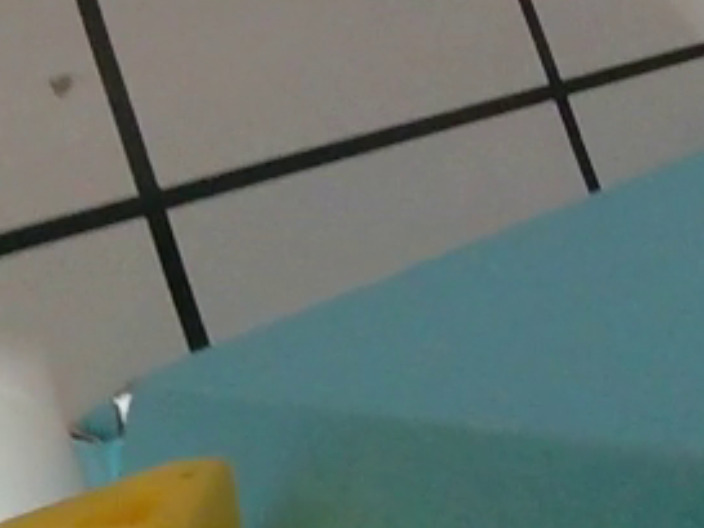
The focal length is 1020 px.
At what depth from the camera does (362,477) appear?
0.088 meters

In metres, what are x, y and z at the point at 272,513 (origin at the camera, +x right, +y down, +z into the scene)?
(-0.007, 0.023, 0.097)

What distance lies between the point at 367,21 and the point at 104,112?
0.195 feet

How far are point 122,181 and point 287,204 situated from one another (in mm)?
31

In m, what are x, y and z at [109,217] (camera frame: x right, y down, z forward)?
(-0.041, -0.008, 0.175)

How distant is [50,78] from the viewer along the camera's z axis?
0.173 metres

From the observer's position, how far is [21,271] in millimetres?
167

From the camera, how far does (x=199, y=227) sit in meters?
0.182

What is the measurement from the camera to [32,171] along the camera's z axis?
17.0 cm

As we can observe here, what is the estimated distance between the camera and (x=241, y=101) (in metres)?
0.190

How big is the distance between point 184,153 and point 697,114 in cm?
13.6

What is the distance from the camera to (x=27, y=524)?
82mm

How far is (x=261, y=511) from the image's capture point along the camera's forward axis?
9.9cm

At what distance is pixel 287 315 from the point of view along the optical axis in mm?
188

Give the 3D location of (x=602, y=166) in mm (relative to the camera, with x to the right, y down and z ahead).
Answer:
(58, -23, 231)

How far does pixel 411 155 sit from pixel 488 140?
0.067 feet

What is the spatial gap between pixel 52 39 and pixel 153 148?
2.5 centimetres

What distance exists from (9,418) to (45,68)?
0.190 ft
